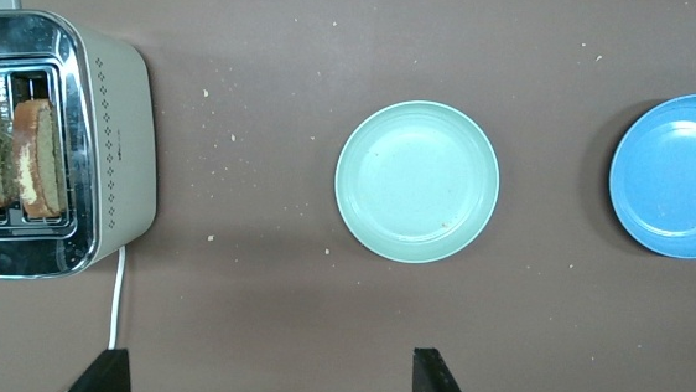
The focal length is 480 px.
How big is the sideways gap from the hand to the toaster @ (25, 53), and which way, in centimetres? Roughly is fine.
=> 24 centimetres to the left.
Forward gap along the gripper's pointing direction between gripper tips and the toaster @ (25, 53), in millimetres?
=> 273 millimetres.
